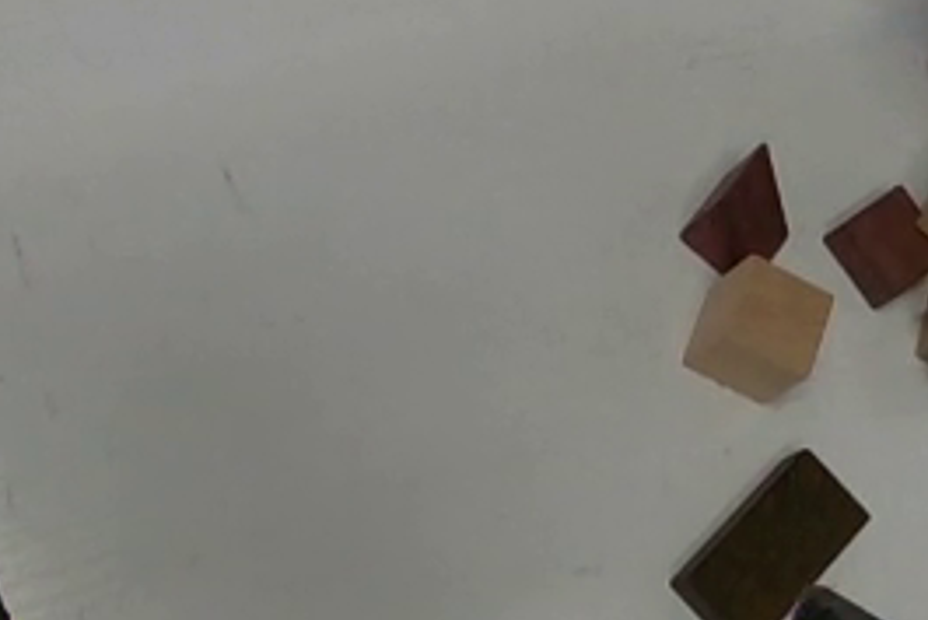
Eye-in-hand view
Query: If I poke the dark reddish-brown block near column 737, row 225 on its right side, will it slide toward the centre of the photo?
a. no
b. yes
Result: b
Query: Which border of the image, left or right, is nearer to the light tan block near column 761, row 327?
a. left
b. right
Result: b
